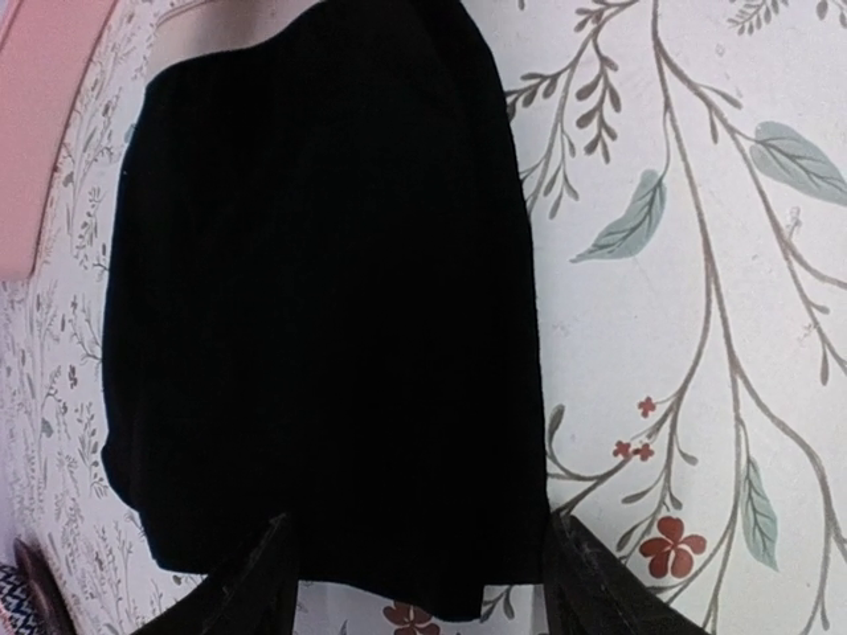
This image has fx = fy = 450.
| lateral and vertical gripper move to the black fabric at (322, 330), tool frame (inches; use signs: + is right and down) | [-1.0, -1.2] |
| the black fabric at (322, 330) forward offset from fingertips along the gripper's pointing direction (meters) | 0.042 |
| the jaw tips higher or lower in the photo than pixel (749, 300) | lower |
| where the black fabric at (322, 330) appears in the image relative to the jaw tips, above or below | above |
